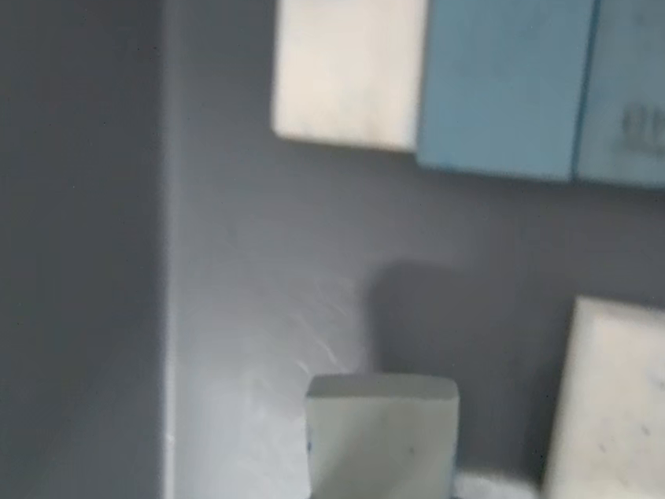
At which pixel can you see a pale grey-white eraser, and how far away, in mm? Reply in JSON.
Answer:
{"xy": [383, 452], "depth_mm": 85}

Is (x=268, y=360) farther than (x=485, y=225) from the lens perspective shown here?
Yes

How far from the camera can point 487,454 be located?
0.108 meters

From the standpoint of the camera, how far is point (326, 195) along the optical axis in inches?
4.18

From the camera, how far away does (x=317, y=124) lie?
0.289 feet

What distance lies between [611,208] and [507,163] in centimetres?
2.5

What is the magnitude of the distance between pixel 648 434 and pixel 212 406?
0.091 meters

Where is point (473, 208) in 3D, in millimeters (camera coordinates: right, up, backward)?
(27, 7, -98)

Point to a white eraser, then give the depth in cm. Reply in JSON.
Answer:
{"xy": [635, 442], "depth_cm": 8.6}

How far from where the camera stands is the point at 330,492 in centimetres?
8.8

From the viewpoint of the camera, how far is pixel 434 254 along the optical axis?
10.2 cm

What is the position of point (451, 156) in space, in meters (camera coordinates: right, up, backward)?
(0.019, 0.014, -0.083)

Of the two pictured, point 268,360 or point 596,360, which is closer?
point 596,360

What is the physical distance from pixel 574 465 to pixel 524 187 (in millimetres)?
47

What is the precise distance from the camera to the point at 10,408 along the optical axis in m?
0.093

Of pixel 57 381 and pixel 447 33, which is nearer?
pixel 447 33

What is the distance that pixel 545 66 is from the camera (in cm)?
7.6

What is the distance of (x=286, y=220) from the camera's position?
0.362 feet
